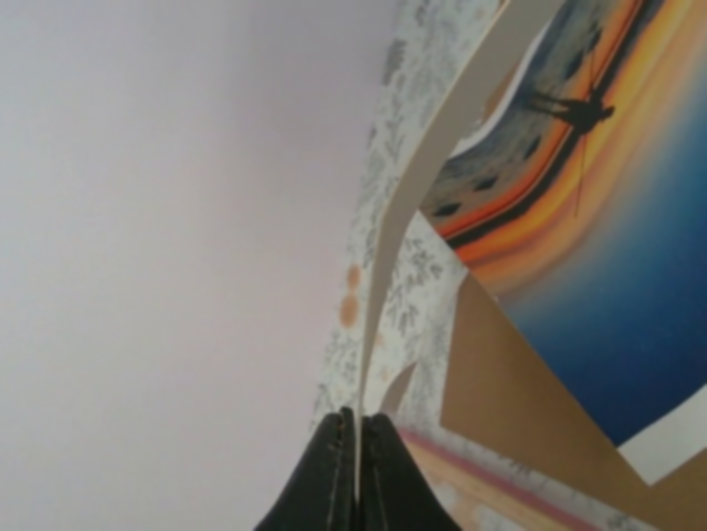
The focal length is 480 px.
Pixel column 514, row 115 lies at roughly 14.4 inches from the camera.
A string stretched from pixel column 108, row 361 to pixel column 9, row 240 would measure 5.6 inches.
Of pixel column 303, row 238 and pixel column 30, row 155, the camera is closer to pixel column 30, row 155.
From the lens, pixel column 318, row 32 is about 21.1 inches away.
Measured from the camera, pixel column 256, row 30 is 19.7 inches away.
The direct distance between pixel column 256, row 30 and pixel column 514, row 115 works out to 11.6 inches.
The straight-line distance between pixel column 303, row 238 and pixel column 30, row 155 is 10.9 inches.
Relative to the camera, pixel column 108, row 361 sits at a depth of 18.5 inches.
